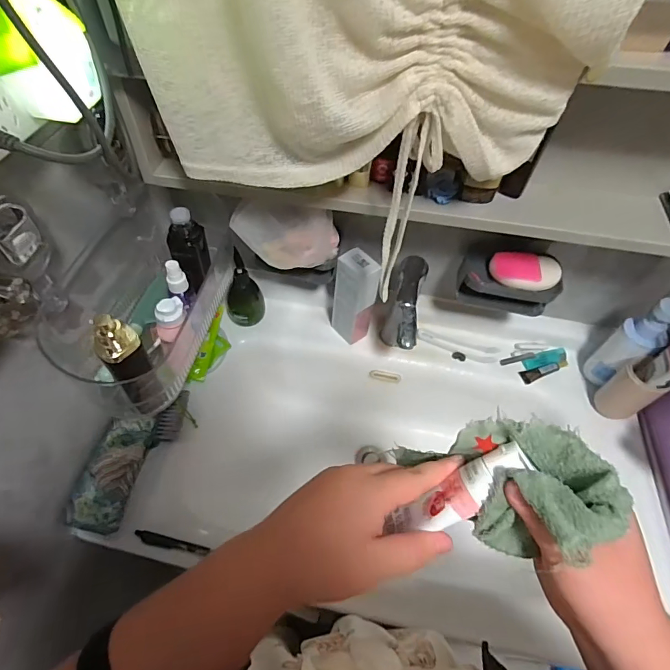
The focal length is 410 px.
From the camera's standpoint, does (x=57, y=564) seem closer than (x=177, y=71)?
No

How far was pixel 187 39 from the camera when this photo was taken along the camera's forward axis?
0.351m

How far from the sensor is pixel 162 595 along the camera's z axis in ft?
0.825

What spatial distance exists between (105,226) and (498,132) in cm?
44.3

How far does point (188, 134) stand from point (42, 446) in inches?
15.61

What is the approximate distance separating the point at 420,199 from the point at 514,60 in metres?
0.189

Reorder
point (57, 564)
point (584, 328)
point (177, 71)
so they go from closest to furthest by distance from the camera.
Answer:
point (177, 71), point (57, 564), point (584, 328)

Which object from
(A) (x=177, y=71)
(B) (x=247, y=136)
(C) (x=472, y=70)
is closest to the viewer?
(C) (x=472, y=70)

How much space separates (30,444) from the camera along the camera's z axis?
1.469ft

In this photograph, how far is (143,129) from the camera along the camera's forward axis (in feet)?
1.613

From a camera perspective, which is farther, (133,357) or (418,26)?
(133,357)

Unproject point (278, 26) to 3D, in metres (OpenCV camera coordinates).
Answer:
(-0.044, -0.231, 0.310)

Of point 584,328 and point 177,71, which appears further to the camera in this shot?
point 584,328

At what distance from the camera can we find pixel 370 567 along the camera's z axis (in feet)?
0.766

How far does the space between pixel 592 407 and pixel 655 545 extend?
0.207 meters

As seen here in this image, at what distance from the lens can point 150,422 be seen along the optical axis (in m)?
0.587

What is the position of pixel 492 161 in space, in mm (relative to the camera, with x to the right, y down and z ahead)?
(149, -165, 409)

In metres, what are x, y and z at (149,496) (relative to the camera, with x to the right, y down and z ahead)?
(-0.264, 0.229, 0.561)

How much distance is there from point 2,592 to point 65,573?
10.3 centimetres

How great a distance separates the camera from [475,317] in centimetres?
76.5

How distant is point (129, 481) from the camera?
548mm

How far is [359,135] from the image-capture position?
36.7 centimetres

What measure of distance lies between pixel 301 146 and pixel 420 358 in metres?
0.456
